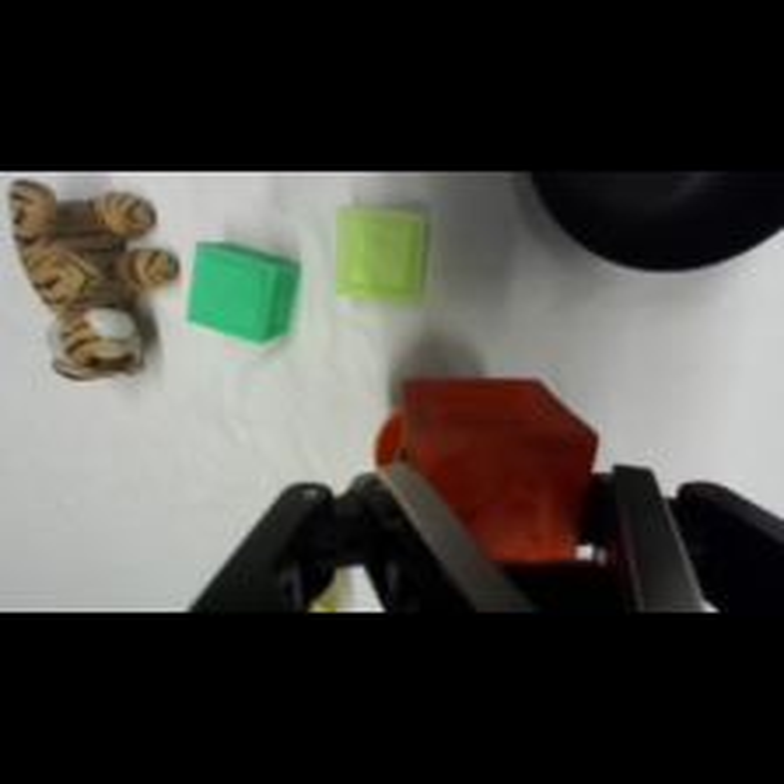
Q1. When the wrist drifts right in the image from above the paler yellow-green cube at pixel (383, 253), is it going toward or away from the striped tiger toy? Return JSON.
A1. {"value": "away from"}

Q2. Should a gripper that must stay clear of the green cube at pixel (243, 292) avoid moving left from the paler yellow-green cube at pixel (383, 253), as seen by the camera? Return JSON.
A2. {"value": "yes"}

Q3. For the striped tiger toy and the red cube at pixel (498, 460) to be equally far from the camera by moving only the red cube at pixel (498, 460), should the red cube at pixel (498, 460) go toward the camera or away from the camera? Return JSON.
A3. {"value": "away from the camera"}

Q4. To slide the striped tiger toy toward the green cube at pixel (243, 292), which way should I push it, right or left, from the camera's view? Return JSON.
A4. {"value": "right"}

